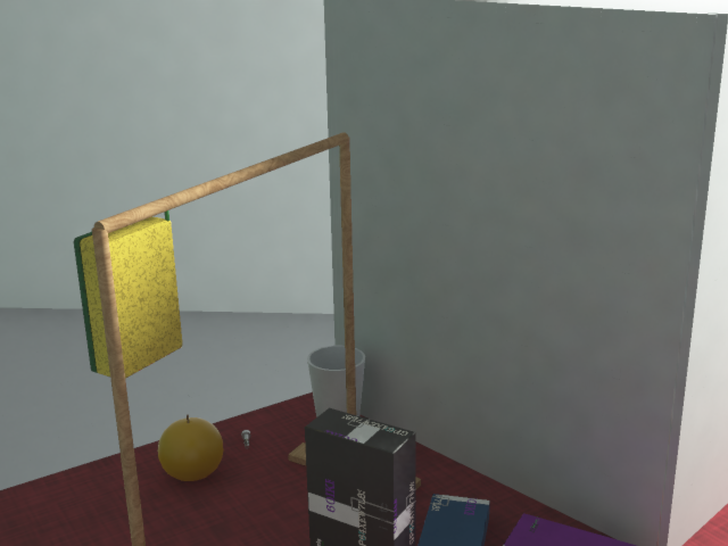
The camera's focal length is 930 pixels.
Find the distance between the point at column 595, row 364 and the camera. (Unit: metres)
0.910m.
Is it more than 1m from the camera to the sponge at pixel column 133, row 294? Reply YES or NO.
NO.
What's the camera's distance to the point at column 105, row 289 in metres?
0.675m.
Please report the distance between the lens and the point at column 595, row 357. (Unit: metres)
0.908m.
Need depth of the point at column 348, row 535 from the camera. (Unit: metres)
0.805m.
